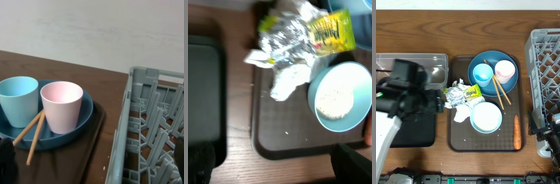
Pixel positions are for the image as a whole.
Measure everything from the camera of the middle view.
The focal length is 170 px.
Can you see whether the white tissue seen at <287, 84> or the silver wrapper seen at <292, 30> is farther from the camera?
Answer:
white tissue
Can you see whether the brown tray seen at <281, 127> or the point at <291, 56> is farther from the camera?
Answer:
brown tray seen at <281, 127>
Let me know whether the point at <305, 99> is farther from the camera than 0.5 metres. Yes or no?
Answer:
No.
